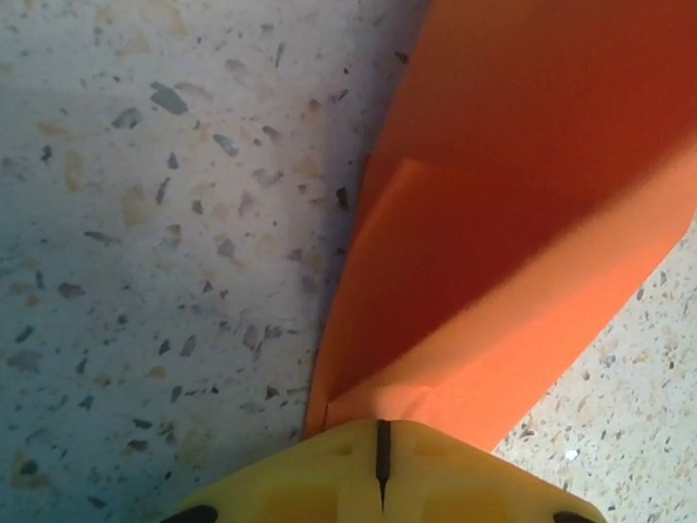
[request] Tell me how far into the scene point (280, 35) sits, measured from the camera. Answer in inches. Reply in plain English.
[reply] Looking through the camera, point (280, 35) is about 3.1 in away.
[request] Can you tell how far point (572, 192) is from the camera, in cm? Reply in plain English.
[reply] In camera coordinates, point (572, 192) has a depth of 7.7 cm.
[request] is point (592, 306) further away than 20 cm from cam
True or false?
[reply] False.
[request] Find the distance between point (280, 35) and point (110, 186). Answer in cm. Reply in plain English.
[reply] distance from point (280, 35) to point (110, 186) is roughly 3.2 cm
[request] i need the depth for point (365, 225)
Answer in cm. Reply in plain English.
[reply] Relative to the camera, point (365, 225) sits at a depth of 8.5 cm.
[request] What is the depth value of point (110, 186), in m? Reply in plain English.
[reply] The z-distance from the camera to point (110, 186) is 0.070 m.
